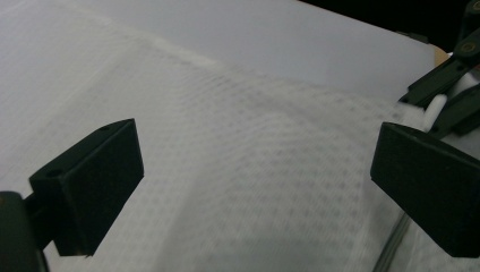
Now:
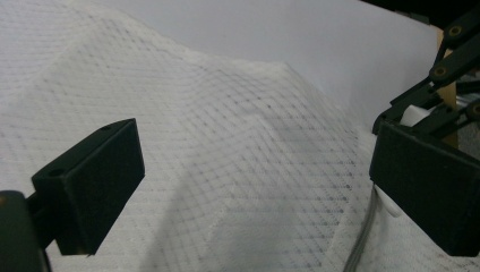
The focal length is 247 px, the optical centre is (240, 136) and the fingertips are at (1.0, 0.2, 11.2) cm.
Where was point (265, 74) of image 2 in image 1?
[270, 80]
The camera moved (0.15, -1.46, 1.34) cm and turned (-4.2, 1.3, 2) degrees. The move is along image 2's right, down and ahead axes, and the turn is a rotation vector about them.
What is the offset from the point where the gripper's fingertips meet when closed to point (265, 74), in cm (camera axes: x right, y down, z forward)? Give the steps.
In image 1: (270, 80)
Lens distortion: small
With the camera's turn undone = (270, 80) rotated by (4.2, -1.3, -2) degrees = (263, 60)
Disparity in y = 60 - 74 = -14 px
Pixels from centre = 60 - 136 = -76 px
Depth = (focal length × move down - pixels from centre × move ahead) / disparity = (247 × (-1.46) - (-76) × 1.34) / (-14) = (-360.62 - (-101.84)) / (-14) = -258.78 / (-14) = 18.5 cm
Right of the camera = (x - centre x) × depth / focal length = (265 - 240) × 18.5 / 247 = 1.9 cm
Down from the camera = (y - centre y) × depth / focal length = (74 - 136) × 18.5 / 247 = -4.6 cm
Offset = (right, down, depth) - fingertips = (1.9, -4.6, 18.5) - (1.0, 0.2, 11.2) = (0.9, -4.8, 7.3) cm
Is that point where the fingertips would close? no
